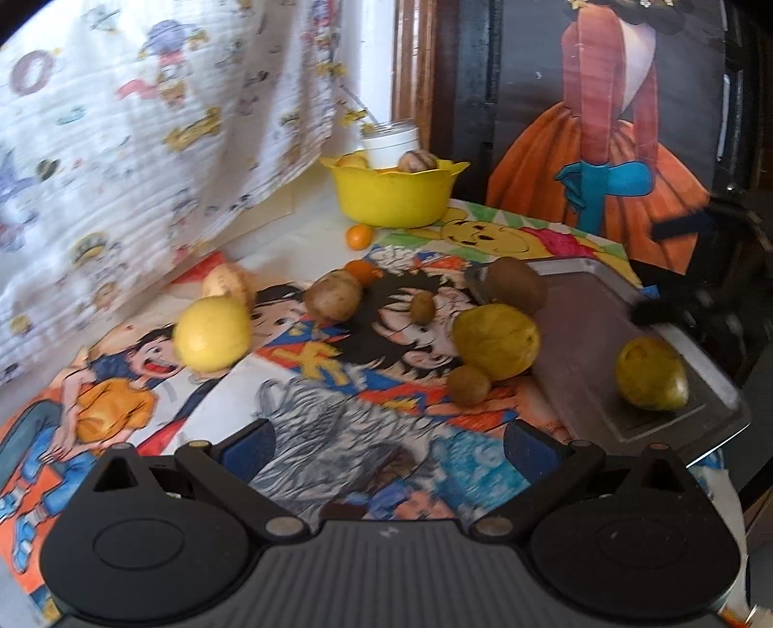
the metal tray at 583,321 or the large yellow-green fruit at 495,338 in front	large yellow-green fruit
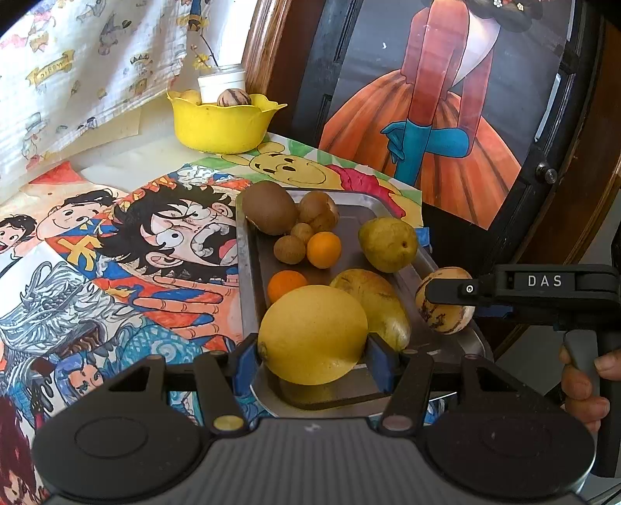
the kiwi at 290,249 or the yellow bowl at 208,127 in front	kiwi
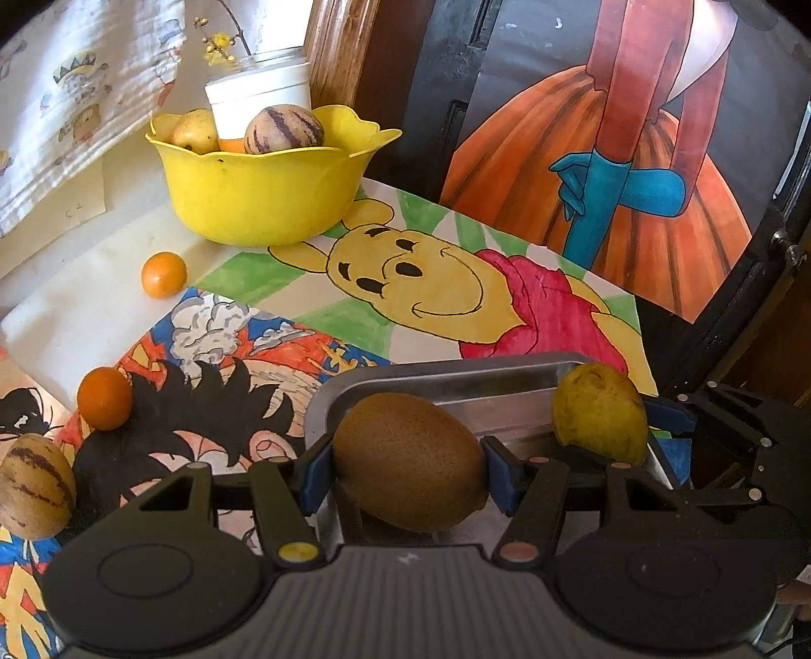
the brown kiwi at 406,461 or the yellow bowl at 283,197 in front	brown kiwi
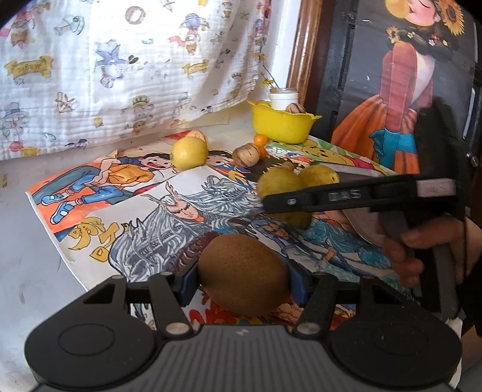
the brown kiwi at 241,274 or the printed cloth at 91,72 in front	brown kiwi
